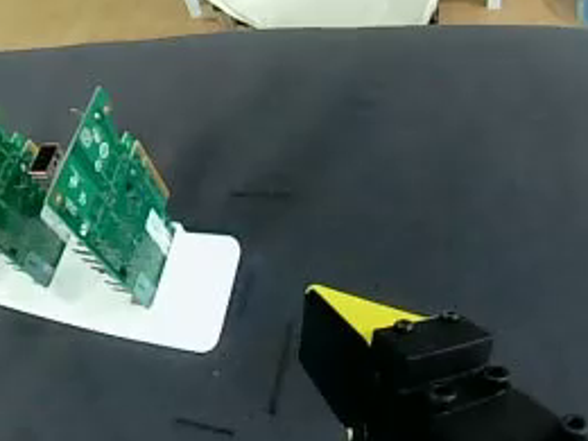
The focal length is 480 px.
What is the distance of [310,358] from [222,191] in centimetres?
23.7

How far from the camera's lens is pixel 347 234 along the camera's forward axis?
0.306m

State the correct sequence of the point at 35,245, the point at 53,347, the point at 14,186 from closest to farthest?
1. the point at 14,186
2. the point at 35,245
3. the point at 53,347

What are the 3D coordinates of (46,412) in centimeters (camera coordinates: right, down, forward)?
(-14.6, 13.2, 26.2)

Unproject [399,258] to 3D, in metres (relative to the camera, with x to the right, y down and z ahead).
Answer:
(0.066, 0.025, 0.291)

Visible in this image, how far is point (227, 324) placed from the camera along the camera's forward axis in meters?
0.285

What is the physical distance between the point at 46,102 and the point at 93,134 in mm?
289

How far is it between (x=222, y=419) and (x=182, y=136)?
22.2 centimetres

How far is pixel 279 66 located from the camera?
1.292ft

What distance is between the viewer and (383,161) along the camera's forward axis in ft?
1.079

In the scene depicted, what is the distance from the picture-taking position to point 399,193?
0.315 metres

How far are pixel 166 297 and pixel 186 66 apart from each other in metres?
0.228

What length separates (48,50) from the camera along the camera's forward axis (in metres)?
0.469

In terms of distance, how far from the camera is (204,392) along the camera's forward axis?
263 millimetres

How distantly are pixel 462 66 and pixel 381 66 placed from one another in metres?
0.070

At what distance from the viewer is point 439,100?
1.140 feet

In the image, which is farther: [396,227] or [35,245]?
[396,227]

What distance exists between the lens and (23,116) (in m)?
0.418

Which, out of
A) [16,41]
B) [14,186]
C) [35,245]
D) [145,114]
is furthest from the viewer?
[16,41]

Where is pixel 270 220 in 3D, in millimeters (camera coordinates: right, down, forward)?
(-16, 0, 319)

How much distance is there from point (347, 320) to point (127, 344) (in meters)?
0.225

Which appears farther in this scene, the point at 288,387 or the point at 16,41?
the point at 16,41

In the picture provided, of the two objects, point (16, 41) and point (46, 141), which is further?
point (16, 41)
